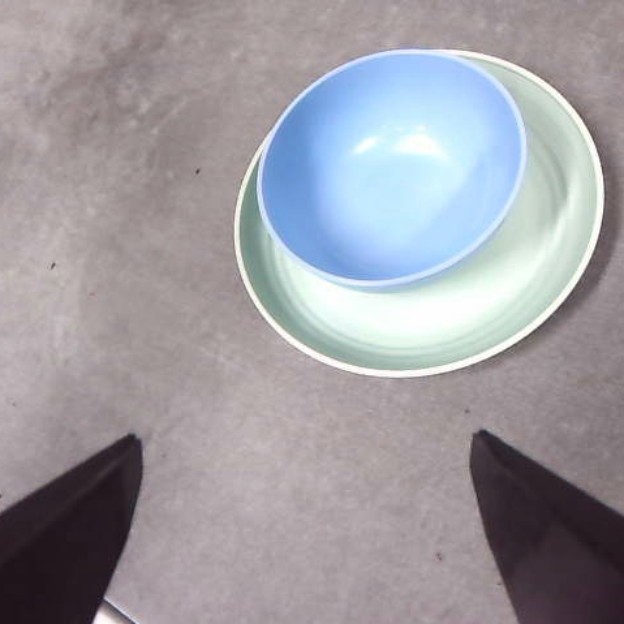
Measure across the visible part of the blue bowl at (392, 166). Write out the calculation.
Physical size ≈ 13.4 cm
Opposite edges: (300, 260), (487, 73)
Size in the image = √((487 − 300)² + (260 − 73)²) = 264 px
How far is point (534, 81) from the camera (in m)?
0.327
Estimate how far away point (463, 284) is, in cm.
32.2
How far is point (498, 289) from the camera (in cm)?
31.5
